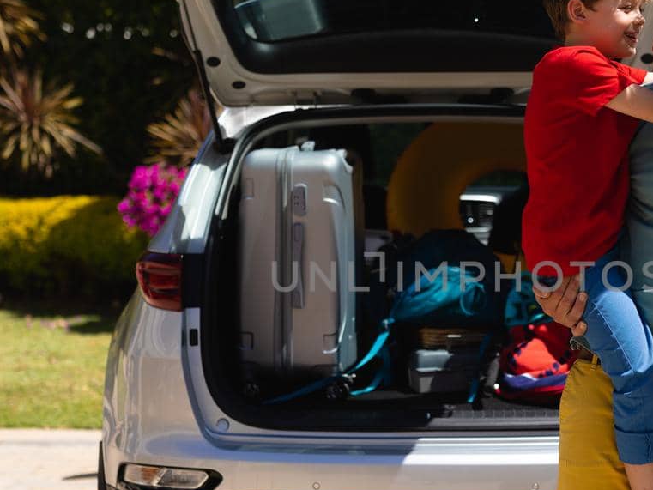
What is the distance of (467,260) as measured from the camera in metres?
4.08

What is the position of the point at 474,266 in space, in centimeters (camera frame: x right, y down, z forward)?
(48, 7, 405)

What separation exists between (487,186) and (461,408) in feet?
5.13

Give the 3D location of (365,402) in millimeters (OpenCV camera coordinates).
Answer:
(116, 464, 3649)

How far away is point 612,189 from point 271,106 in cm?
206

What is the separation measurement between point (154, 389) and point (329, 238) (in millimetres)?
725

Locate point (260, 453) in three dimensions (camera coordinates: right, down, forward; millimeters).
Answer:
(-171, 546, 3275)

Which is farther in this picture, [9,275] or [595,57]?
[9,275]

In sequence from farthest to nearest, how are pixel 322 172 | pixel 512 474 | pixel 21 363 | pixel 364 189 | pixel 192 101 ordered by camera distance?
pixel 192 101 > pixel 21 363 > pixel 364 189 > pixel 322 172 > pixel 512 474

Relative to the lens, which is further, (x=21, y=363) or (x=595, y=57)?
(x=21, y=363)

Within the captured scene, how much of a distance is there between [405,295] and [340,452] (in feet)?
2.99

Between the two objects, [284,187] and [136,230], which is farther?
[136,230]

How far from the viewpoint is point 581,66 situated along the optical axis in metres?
2.38

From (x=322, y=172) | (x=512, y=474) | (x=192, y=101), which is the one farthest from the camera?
(x=192, y=101)

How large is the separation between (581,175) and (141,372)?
60.4 inches

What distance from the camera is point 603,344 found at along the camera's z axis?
2.38 meters

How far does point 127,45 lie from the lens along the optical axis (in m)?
10.8

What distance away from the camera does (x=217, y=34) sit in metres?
4.07

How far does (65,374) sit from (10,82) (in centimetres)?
401

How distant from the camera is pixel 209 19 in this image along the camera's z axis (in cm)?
399

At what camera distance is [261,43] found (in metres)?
4.22

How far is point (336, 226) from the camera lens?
12.4ft

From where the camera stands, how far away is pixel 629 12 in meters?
2.53
